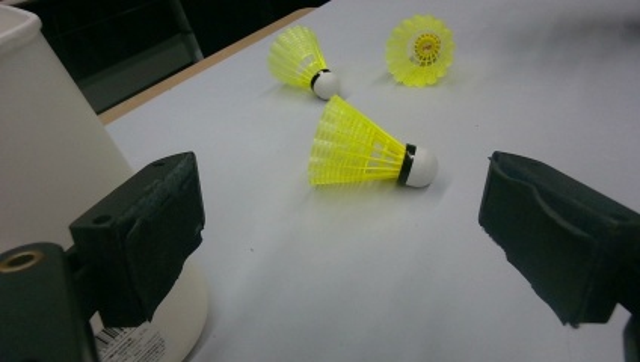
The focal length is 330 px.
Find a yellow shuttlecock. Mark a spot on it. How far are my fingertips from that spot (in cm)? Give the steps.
Where the fingertips would meet: at (349, 187), depth ≈ 11.2 cm
Yellow shuttlecock: at (420, 46), depth ≈ 32.0 cm
Ahead = object depth - fingertip depth = 32.0 - 11.2 = 20.8 cm
Right of the fingertips ≈ 8.8 cm
Down from the fingertips ≈ -13.5 cm
Straight-line distance = √(ahead² + right² + down²) = √(20.8² + 8.8² + (-13.5)²) = 26.3 cm
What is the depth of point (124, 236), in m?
0.06
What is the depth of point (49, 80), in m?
0.10
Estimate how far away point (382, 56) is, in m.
0.40
